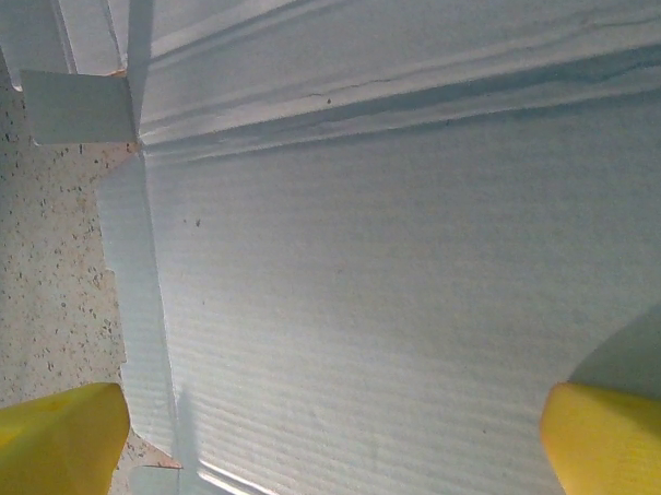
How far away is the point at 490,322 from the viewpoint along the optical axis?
9.6 cm

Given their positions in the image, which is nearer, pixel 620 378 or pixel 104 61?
pixel 620 378

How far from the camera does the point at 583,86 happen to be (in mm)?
79

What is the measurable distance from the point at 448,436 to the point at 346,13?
0.353 ft

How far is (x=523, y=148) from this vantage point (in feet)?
0.28

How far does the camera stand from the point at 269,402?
0.462ft

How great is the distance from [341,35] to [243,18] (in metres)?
0.04

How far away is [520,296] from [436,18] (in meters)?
0.06

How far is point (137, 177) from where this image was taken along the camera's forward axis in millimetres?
162

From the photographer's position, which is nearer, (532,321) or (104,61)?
(532,321)

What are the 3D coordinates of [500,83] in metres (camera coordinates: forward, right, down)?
(0.087, 0.035, -0.034)

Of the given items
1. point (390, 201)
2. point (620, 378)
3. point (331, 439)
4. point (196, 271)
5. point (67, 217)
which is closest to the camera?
point (620, 378)

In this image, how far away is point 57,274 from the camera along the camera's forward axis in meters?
0.21

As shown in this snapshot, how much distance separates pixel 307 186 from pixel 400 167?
2.8 centimetres

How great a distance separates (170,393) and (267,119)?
0.12m

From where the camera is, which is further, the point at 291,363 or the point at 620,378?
the point at 291,363

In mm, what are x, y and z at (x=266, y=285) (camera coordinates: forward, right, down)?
(133, -20, 12)

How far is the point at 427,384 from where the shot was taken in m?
0.11

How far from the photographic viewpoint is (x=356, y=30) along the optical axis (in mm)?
103

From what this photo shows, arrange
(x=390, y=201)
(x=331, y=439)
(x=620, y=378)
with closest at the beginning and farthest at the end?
(x=620, y=378) → (x=390, y=201) → (x=331, y=439)

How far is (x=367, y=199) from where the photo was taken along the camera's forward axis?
0.356ft

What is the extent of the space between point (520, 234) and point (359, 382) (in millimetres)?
59

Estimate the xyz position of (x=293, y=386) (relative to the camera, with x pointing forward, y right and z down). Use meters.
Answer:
(0.134, -0.012, 0.043)
